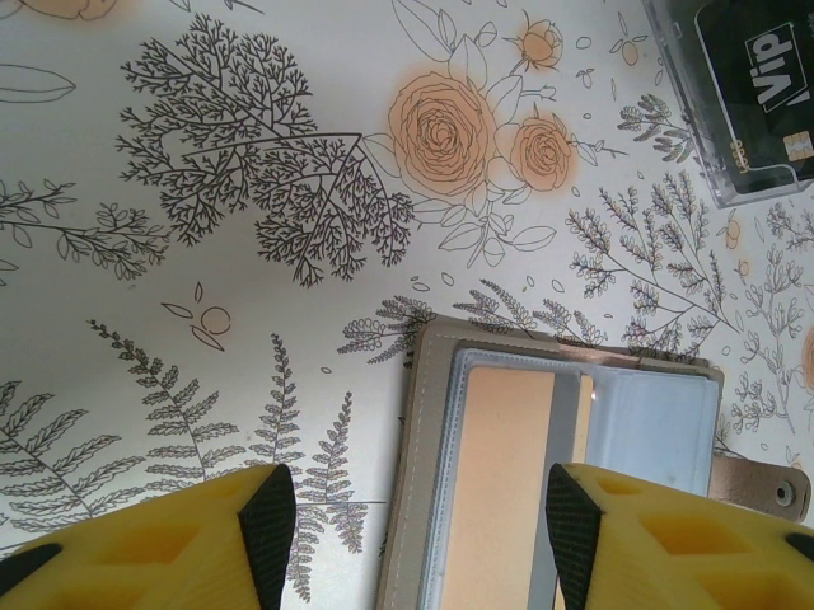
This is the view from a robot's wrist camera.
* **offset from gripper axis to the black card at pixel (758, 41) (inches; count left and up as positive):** (-5.3, 3.2)
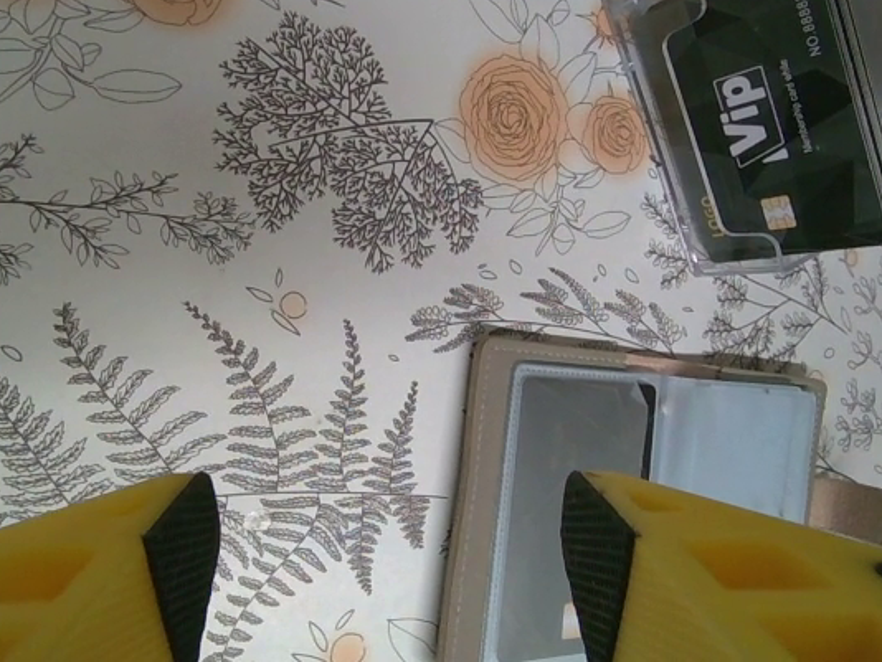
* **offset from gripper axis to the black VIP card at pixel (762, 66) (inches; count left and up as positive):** (-4.6, 1.6)
